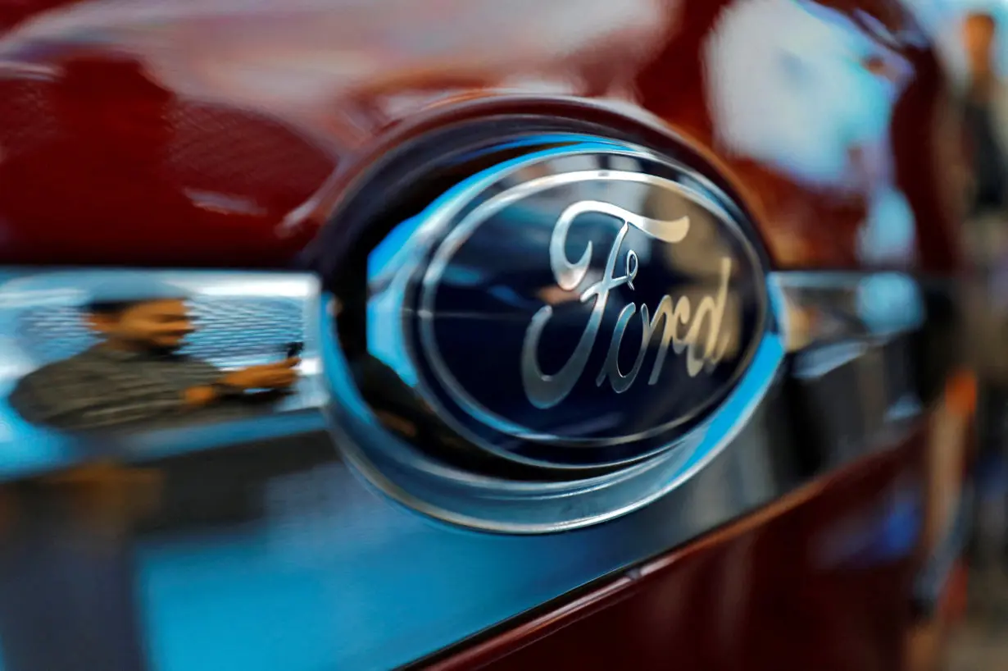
farther from camera: the silver ford script near column 666, row 310 than point column 187, row 304?
yep
Report the depth value at the oval badge near column 582, row 305. In cm, please.
approx. 33.5 cm
From the oval badge near column 582, row 305, how far is point column 464, row 487 in cm?
approx. 7.6 cm
Range to point column 464, row 487 in cm?
approx. 33.1 cm
Please tell me the depth of point column 255, row 287 as seen from the camera. In cm, please.
approx. 28.8 cm
What's the depth of point column 324, row 370 in this frame in cm?
approx. 30.2 cm
